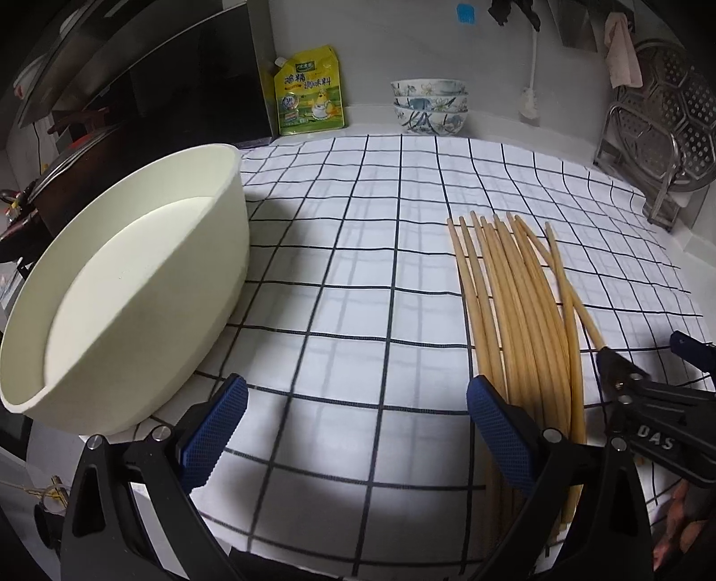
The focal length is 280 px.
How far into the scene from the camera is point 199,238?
107mm

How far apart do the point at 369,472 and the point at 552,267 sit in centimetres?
19.7

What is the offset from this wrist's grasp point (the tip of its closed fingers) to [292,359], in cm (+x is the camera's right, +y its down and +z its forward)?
(-3.6, -0.1, 1.8)

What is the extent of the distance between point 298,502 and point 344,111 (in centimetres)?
55.5

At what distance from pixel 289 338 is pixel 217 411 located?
8.0 centimetres

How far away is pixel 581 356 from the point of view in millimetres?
130

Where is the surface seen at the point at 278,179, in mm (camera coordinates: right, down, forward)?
(-95, -143, 295)

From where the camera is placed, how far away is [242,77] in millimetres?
325

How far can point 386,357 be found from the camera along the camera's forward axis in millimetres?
145

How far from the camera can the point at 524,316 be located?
0.498ft

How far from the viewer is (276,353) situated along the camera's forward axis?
5.93 inches

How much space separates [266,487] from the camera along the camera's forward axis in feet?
0.325

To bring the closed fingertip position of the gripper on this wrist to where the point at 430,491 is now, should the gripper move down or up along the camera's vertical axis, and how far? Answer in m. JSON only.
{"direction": "down", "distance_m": 0.051}

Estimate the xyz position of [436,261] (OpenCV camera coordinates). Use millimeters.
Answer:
(57, -27, 190)

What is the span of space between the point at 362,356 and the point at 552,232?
21.8 centimetres

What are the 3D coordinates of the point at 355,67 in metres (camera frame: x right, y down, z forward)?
(-0.003, -0.420, 0.362)

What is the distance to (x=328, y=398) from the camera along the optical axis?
13.2 cm

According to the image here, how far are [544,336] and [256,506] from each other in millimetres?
183

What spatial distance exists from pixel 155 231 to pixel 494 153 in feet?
1.366

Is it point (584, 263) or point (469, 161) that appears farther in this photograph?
point (469, 161)

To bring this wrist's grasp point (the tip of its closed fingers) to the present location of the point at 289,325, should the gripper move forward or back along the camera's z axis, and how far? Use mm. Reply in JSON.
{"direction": "forward", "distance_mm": 33}

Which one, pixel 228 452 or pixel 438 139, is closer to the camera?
pixel 228 452

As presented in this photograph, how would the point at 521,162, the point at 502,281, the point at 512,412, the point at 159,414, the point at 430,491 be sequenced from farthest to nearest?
the point at 521,162, the point at 502,281, the point at 159,414, the point at 430,491, the point at 512,412

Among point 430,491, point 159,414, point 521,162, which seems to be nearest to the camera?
point 430,491

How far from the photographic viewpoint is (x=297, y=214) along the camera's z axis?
0.801 ft

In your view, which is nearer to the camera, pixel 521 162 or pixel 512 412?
pixel 512 412

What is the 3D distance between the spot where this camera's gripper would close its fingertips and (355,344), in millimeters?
23
